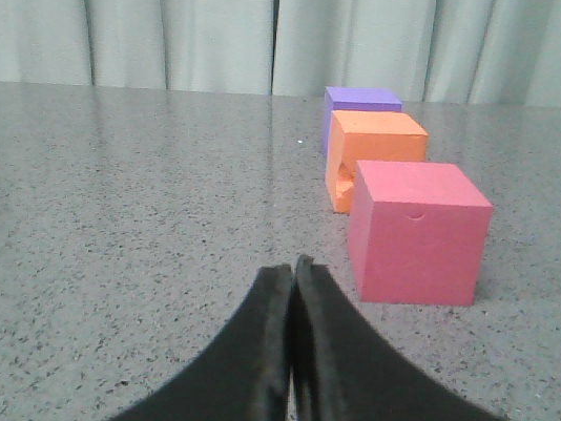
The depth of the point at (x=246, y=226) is 13.7 inches.
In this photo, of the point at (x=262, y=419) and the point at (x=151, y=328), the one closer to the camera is the point at (x=262, y=419).
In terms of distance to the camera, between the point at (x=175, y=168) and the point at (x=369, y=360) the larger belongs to the point at (x=175, y=168).
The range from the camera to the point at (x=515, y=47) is 27.2 inches.
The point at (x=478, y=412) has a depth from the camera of 2.6 inches.
